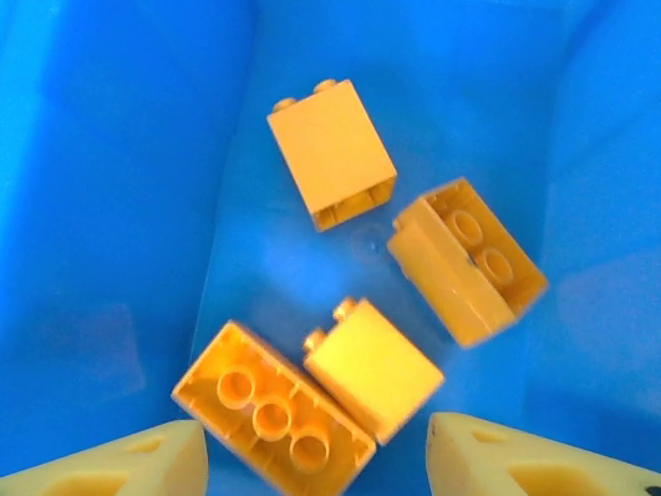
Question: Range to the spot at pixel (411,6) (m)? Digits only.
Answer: 0.204

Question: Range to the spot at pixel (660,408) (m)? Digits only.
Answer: 0.108

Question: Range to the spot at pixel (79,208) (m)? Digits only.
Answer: 0.107

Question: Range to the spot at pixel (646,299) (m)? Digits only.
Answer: 0.120

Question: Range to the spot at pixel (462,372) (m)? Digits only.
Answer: 0.178

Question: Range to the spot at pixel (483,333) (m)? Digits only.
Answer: 0.148

